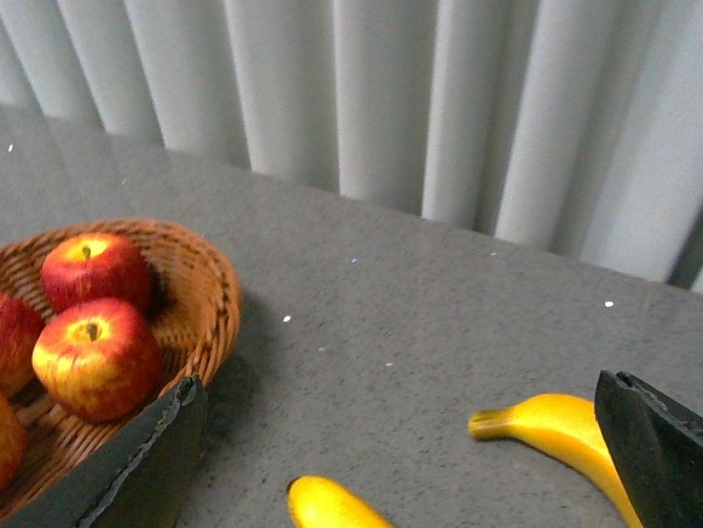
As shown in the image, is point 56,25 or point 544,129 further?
point 56,25

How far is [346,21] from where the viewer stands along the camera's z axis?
17.22 inches

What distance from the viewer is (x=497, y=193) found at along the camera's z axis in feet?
1.605

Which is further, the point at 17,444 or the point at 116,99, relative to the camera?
the point at 116,99

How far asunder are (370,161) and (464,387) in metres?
0.280

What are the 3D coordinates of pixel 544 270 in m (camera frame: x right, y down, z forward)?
(0.175, 0.006, 0.438)

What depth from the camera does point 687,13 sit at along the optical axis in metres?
0.340

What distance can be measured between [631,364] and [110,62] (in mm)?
690

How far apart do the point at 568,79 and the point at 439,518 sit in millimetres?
338

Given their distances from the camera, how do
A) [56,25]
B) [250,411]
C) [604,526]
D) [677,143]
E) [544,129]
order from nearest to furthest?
[604,526]
[250,411]
[677,143]
[544,129]
[56,25]

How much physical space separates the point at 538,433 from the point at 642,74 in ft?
0.985

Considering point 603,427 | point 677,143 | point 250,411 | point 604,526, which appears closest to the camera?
point 603,427

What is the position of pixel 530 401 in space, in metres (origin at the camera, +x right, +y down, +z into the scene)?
(0.110, 0.085, 0.293)

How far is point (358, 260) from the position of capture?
18.00 inches

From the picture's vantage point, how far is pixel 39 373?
279 mm

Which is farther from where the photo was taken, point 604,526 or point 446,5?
point 446,5

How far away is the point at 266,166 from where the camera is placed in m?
0.594

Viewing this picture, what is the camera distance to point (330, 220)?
20.24 inches

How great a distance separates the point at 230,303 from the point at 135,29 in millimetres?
442

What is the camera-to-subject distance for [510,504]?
10.48 inches

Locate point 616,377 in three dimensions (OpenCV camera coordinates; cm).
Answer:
(5.2, 2.3, 9.4)

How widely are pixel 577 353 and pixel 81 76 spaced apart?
0.737 m

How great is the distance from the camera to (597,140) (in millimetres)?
430
